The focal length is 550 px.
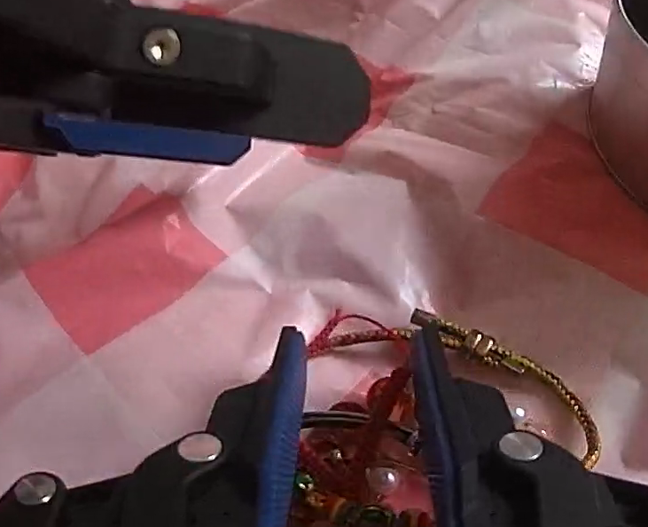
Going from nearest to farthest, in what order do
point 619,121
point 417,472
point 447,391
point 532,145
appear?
1. point 447,391
2. point 417,472
3. point 619,121
4. point 532,145

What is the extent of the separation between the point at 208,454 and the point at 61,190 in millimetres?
152

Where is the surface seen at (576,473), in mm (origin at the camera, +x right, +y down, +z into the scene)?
(36, 32, 70)

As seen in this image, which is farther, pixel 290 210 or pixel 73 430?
pixel 290 210

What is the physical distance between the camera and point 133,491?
0.236 ft

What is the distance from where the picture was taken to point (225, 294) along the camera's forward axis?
0.155 meters

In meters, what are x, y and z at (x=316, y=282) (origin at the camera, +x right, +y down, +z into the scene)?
(-0.002, 0.006, 0.158)

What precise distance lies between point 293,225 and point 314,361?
0.151 feet

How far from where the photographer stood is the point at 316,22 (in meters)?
0.230

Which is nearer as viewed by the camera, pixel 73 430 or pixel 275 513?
pixel 275 513

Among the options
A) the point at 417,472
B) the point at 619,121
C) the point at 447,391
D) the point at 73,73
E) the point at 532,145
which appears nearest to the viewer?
the point at 73,73

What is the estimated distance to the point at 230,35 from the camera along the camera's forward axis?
74 millimetres

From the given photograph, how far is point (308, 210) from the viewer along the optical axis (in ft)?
0.567

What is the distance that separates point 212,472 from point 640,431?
0.102m

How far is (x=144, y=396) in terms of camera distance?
0.133m

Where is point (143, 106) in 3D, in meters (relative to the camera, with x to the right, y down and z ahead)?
(-0.027, -0.023, 0.075)

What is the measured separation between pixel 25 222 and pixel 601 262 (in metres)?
0.202

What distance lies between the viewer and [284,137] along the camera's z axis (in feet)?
0.286

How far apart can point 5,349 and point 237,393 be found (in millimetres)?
86

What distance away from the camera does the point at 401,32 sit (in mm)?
214

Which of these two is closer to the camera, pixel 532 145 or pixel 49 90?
pixel 49 90

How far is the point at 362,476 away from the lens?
12.1cm

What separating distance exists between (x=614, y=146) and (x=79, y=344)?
0.168 meters
